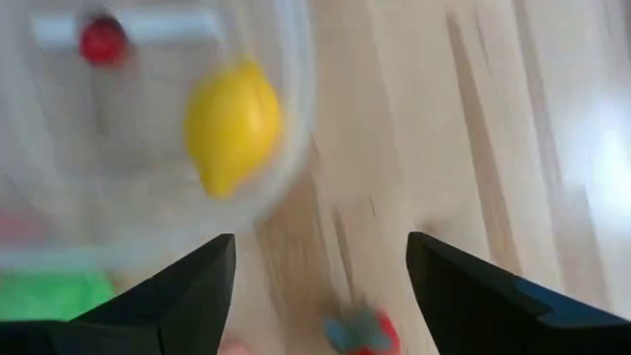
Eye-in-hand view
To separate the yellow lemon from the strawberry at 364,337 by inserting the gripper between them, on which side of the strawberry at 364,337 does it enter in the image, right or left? left
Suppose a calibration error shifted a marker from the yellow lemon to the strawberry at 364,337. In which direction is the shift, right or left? right
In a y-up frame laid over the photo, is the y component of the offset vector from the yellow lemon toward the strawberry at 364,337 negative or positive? negative
